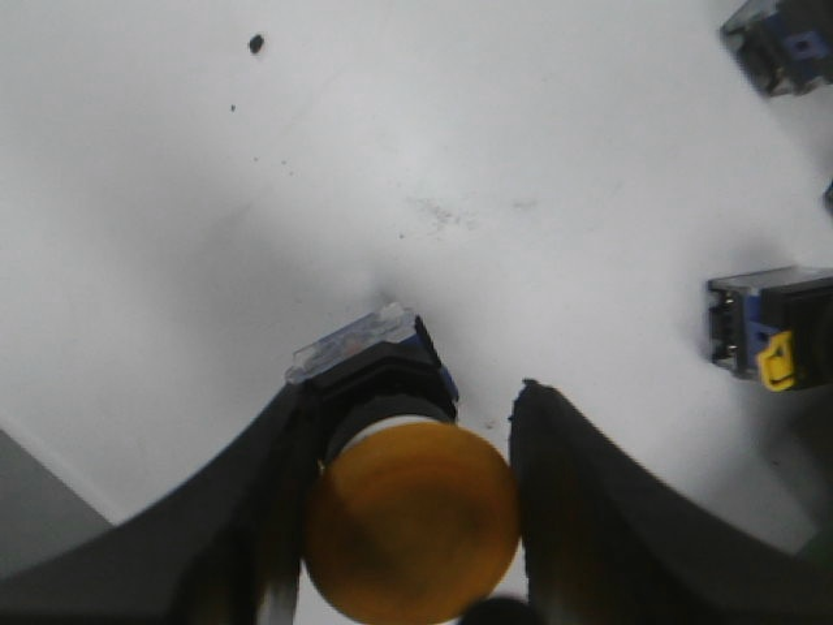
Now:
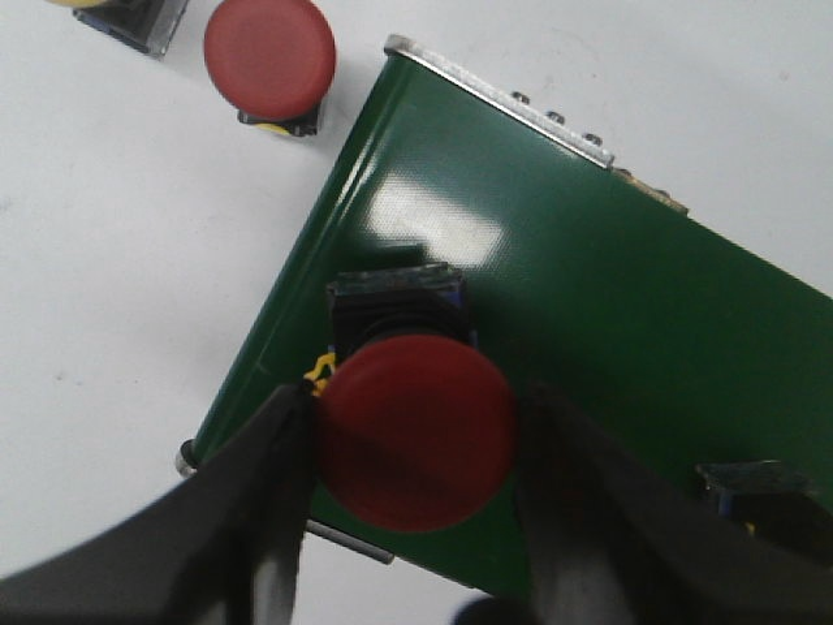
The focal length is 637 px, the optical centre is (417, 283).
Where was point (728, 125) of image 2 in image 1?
out of view
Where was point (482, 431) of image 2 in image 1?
moved
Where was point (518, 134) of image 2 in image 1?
out of view
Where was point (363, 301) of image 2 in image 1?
moved
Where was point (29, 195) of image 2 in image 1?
[558, 204]
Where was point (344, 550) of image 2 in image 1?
out of view
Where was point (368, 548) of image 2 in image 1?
out of view
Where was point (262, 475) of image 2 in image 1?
on the gripper
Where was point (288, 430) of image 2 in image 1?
on the gripper
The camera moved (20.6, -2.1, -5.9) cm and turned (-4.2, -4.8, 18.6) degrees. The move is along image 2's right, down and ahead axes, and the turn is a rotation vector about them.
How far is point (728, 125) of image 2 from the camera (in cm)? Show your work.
Match in image 1: out of view, so can't triangulate
Estimated depth ≈ 28.5 cm
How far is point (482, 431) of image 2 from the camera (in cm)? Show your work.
Match in image 1: it moved, so can't triangulate
Estimated depth ≈ 12.0 cm
